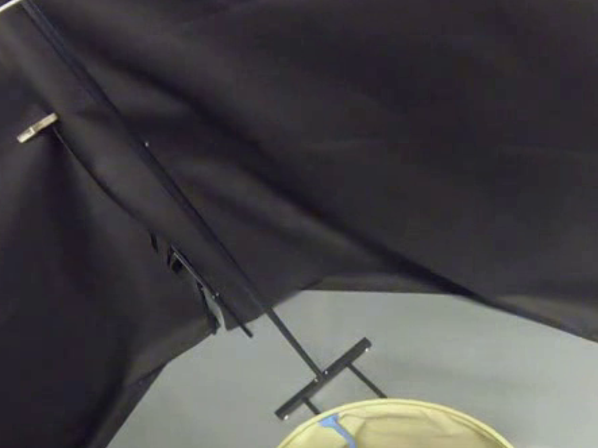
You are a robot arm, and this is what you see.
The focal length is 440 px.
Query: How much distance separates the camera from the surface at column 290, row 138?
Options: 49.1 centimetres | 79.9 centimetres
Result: 79.9 centimetres
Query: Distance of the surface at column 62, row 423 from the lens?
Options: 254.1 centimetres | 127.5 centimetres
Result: 127.5 centimetres
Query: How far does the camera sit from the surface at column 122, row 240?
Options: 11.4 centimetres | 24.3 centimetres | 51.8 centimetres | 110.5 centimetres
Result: 110.5 centimetres
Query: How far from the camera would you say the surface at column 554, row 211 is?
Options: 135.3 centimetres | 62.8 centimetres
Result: 62.8 centimetres
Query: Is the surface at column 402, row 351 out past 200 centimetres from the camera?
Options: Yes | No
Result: No
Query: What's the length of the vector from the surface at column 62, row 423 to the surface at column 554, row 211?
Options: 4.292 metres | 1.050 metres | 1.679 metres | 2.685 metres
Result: 1.679 metres
